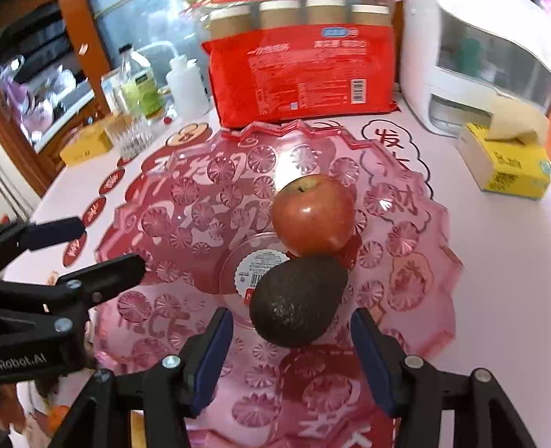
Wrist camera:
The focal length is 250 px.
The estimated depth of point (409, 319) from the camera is 128 mm.
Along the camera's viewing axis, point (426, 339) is 107 mm out.
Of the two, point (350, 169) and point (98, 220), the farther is point (98, 220).
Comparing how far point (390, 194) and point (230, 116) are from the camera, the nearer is point (390, 194).
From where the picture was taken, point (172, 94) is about 408 mm away.
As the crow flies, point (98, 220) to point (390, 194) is 380 mm.
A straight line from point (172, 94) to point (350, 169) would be 383 mm long.
